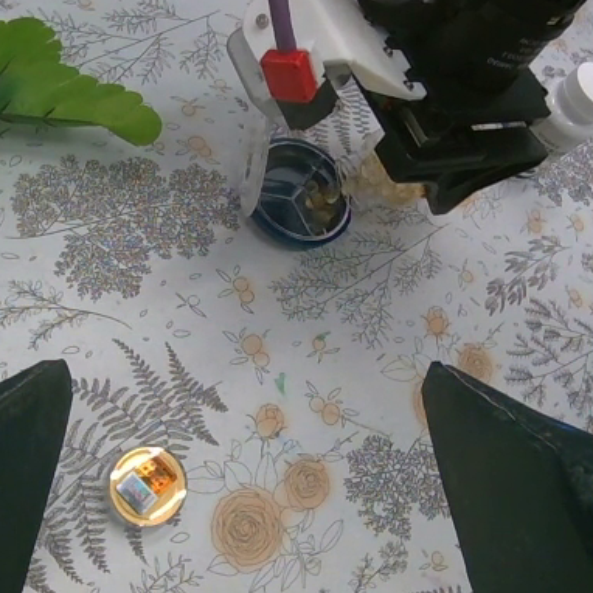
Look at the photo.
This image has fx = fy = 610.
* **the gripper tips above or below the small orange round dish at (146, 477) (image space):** Above.
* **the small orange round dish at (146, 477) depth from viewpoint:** 291 mm.
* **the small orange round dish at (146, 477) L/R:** Left.
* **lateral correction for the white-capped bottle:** 219 mm to the right.
